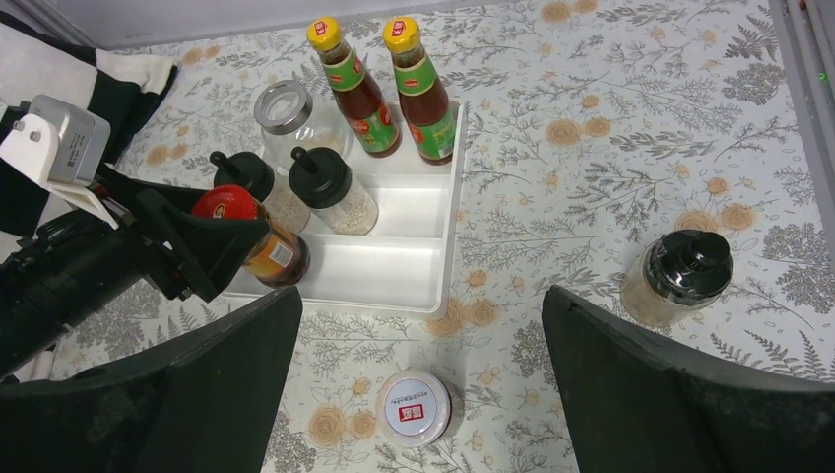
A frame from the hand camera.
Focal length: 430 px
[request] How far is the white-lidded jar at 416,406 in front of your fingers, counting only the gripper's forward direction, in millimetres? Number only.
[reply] 38
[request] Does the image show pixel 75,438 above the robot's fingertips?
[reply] no
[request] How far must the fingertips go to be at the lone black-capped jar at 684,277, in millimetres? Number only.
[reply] 266
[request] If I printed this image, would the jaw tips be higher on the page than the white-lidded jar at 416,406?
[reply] yes
